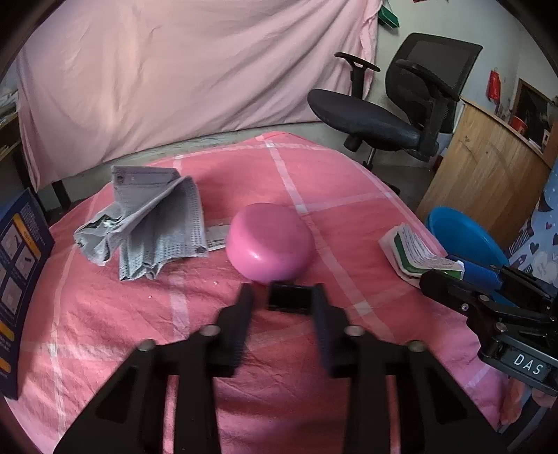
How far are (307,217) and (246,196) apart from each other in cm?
5.4

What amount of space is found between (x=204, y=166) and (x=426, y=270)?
21.1cm

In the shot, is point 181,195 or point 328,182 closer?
point 181,195

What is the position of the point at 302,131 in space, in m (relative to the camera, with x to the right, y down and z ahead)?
(0.127, -0.572, 1.076)

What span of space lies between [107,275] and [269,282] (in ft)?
0.363

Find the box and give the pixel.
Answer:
(20,272)

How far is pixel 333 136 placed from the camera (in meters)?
1.122

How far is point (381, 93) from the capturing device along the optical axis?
93.9 centimetres

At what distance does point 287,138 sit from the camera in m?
0.253

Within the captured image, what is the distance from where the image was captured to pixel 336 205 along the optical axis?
182 millimetres

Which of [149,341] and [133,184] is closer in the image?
[149,341]

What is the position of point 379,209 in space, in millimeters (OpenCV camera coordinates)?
(93, -24, 185)

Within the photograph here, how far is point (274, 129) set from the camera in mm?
1023

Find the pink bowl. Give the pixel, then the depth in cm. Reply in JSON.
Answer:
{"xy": [270, 242], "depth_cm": 12.1}

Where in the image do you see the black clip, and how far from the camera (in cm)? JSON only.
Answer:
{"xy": [290, 296], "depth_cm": 11.4}

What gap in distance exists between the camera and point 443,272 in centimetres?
10.3

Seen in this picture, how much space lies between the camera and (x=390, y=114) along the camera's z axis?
620mm

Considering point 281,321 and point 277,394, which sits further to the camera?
point 281,321

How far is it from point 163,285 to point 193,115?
96.1 centimetres

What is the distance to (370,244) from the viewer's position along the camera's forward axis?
0.506ft
